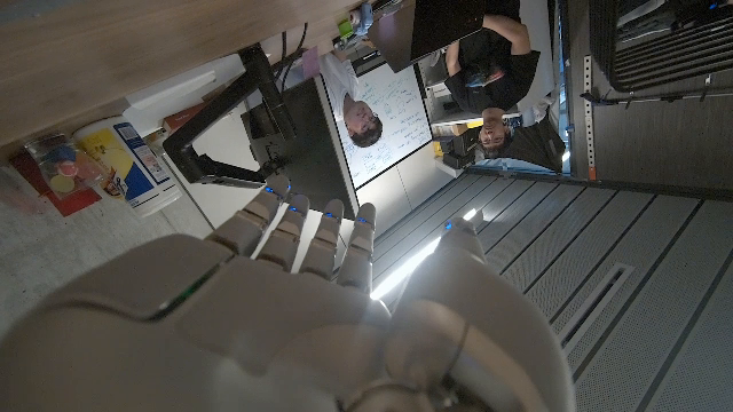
How much distance separates the camera from the spot at column 612, row 330? (Unit: m) Number only. Answer: 1.20
Quick sanity check: the spot at column 478, row 60 more than 0.76m out from the camera? Yes or no? Answer: yes
Does the spot at column 392, row 171 lie farther from the camera than the spot at column 347, row 79? Yes or no? Answer: yes
What's the z-distance of the spot at column 580, row 359 from the camera? (Unit: m) Number only. Answer: 1.17
Work out how much farther the spot at column 510, row 173 lies from the camera than the spot at column 529, row 230 does. (Unit: m) Number only. Answer: 0.69
Estimate the real-world distance between the spot at column 392, row 171 and the spot at column 612, row 330. (Unit: m) Number only. Answer: 2.04
In three-dimensional space, how far apart are the spot at column 580, row 359 and the spot at column 478, row 60? (Unit: m) Number only. Answer: 1.61
